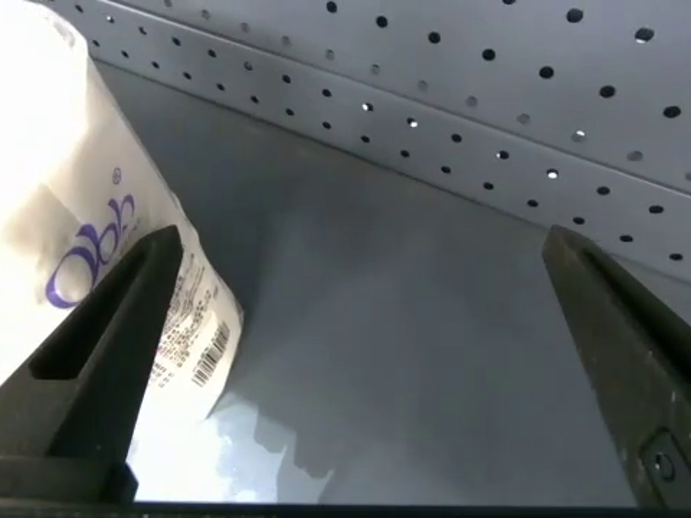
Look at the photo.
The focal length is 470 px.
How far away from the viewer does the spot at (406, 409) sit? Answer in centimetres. 20.9 cm
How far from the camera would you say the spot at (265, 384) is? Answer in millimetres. 210 mm
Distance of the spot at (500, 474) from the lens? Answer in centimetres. 19.8 cm
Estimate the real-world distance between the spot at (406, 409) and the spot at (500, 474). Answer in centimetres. 4.5 cm
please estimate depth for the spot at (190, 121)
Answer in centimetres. 30.0 cm
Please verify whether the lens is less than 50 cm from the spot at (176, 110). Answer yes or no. yes
